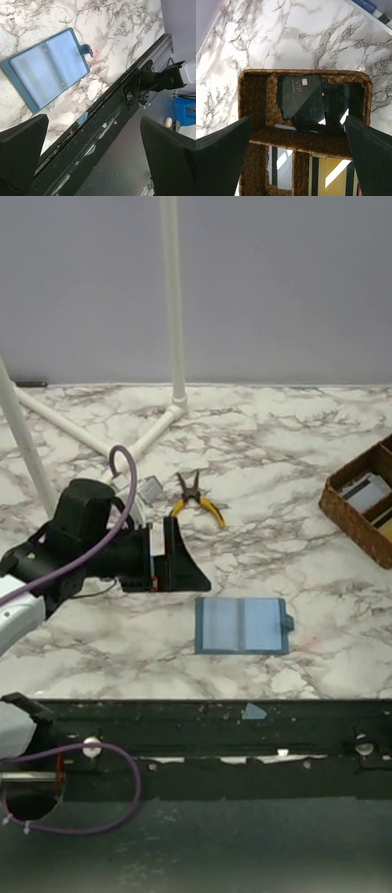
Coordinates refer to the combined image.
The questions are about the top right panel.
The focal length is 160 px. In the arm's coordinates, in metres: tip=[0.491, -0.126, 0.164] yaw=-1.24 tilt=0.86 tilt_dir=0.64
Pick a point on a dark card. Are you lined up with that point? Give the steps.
Dark card: at (301, 100)
Spot straight below the gripper: (327, 105)
Gap right in the image ≈ -0.047 m
Gap up in the image ≈ 0.008 m
Image right, in the arm's axes = (cos(yaw), sin(yaw)) = (cos(-1.24), sin(-1.24)) = (0.325, -0.946)
Image up, in the arm's axes = (-sin(yaw), cos(yaw)) = (0.946, 0.325)
Move = gap right · image right + gap up · image up = -0.047 · (0.325, -0.946) + 0.008 · (0.946, 0.325) = (-0.008, 0.047) m
Target = tip + move = (0.491, -0.126) + (-0.008, 0.047) = (0.483, -0.079) m
Distance to move = √((-0.008)² + 0.047²) = 0.048 m
Lined up (within 0.02 m)? 0.048 ≥ 0.02, so no
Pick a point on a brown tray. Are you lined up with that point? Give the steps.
Brown tray: at (307, 141)
Spot straight below the gripper: (327, 105)
Gap right in the image ≈ -0.024 m
Gap up in the image ≈ -0.053 m
Image right, in the arm's axes = (cos(yaw), sin(yaw)) = (cos(-1.24), sin(-1.24)) = (0.325, -0.946)
Image up, in the arm's axes = (-sin(yaw), cos(yaw)) = (0.946, 0.325)
Move = gap right · image right + gap up · image up = -0.024 · (0.325, -0.946) + (-0.053) · (0.946, 0.325) = (-0.058, 0.005) m
Target = tip + move = (0.491, -0.126) + (-0.058, 0.005) = (0.433, -0.121) m
Distance to move = √((-0.058)² + 0.005²) = 0.058 m
Lined up (within 0.02 m)? 0.058 ≥ 0.02, so no
